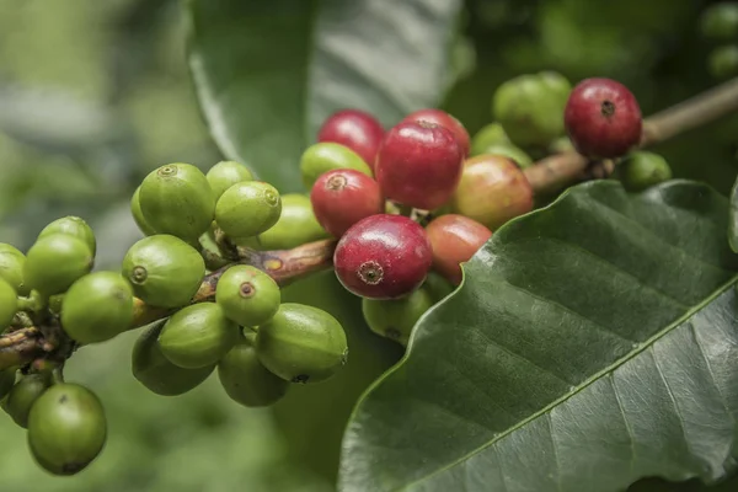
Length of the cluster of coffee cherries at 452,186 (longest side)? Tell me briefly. Along its longest axis, the cluster of coffee cherries at 452,186 measures 2.2 inches.
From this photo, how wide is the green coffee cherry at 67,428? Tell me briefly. The breadth of the green coffee cherry at 67,428 is about 0.5 inches.
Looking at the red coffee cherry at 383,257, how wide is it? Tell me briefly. The real-world width of the red coffee cherry at 383,257 is close to 0.6 inches.
